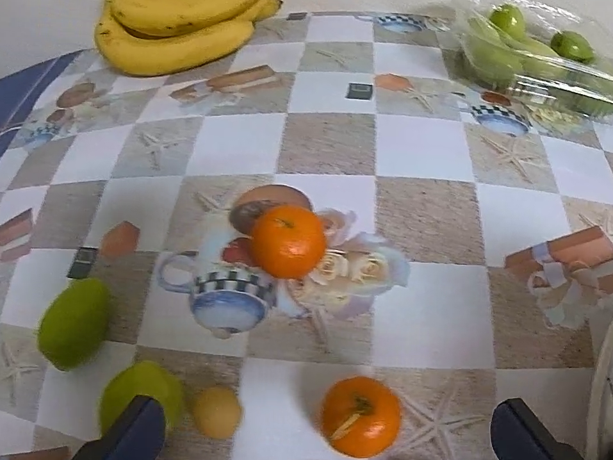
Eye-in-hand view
**An arm moving in from the image's left side grabs the first object it reaches horizontally. Which is it, the orange at (358, 409) or the green mango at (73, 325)?**
The green mango

**A puck slides from the green mango horizontally toward the right border of the image. Will it go over the image's central vertical line?**
Yes

**If you rotated this photo by 180 degrees, would the green mango be the lower of the two, compared with the orange at (358, 409)?**
Yes

